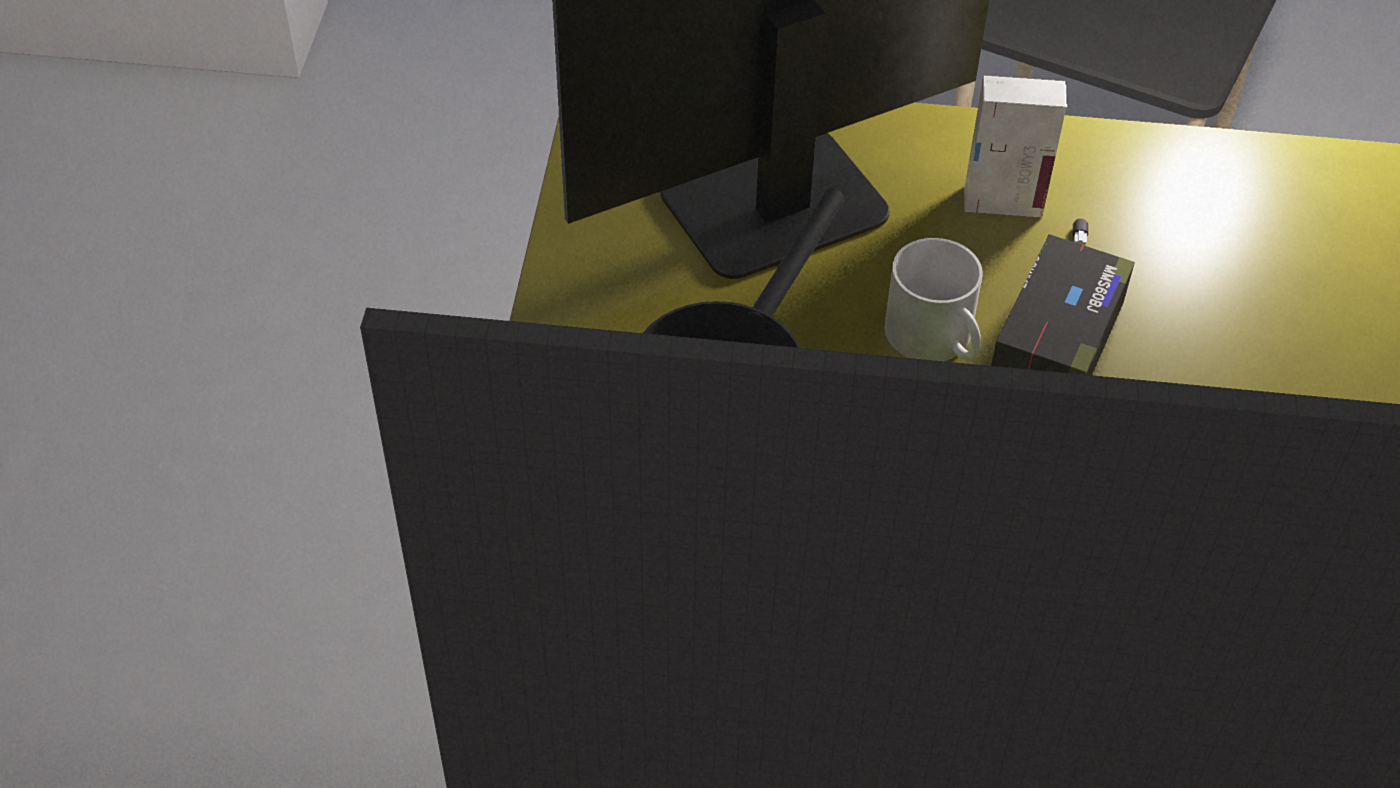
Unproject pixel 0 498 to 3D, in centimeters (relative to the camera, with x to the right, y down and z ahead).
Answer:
(-110.6, 16.5, 293.5)

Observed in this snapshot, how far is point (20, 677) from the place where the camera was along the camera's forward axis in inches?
107.33

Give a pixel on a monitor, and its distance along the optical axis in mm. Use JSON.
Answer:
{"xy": [741, 104], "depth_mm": 1931}

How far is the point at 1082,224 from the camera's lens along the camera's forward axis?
6.717ft

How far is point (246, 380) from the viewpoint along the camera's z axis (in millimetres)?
3099

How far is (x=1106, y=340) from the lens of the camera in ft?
6.374

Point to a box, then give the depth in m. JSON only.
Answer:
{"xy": [1014, 145], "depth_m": 1.995}

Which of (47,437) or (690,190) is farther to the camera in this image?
(47,437)

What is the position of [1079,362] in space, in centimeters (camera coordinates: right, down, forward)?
(37.8, -3.1, 184.9)

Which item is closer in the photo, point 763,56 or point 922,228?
point 763,56

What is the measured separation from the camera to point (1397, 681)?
5.152ft

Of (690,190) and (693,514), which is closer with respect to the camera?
(693,514)

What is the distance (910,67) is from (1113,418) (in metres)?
0.767

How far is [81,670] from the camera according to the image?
2735mm

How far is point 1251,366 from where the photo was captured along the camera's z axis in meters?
1.935

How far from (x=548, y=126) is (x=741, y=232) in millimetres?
1549

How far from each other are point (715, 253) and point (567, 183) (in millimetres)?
206

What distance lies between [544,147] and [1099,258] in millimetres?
1719

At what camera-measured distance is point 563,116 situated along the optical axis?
1821mm
